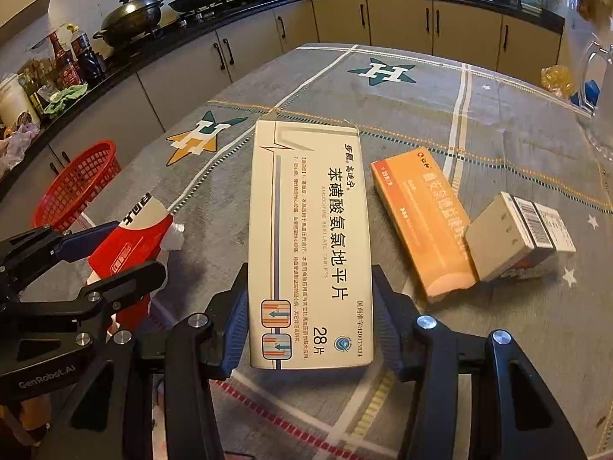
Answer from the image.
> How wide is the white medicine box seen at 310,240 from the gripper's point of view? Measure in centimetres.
I'd estimate 5.1 centimetres.
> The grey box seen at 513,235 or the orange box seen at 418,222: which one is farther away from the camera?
The orange box is further.
